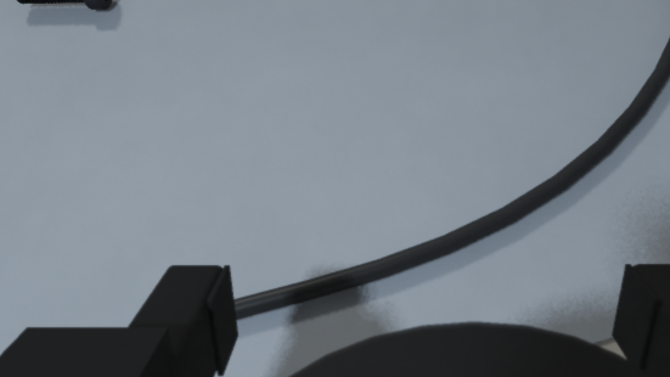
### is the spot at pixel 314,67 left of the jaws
Yes.

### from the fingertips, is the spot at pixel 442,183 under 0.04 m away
No.

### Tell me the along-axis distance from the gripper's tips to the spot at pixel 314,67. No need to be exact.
0.13 m.

